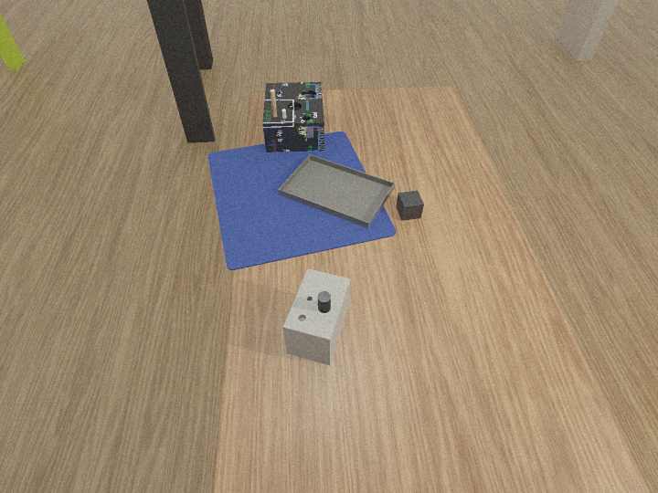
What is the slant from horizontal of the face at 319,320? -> 0°
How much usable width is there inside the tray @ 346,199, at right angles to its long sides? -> 116 millimetres
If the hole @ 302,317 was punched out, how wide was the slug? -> 11 millimetres
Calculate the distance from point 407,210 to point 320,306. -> 290 millimetres
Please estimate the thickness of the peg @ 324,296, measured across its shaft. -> 17 millimetres
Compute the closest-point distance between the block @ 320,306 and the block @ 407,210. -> 210 millimetres
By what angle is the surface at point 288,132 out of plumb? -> 0°
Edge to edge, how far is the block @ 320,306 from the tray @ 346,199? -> 167 millimetres
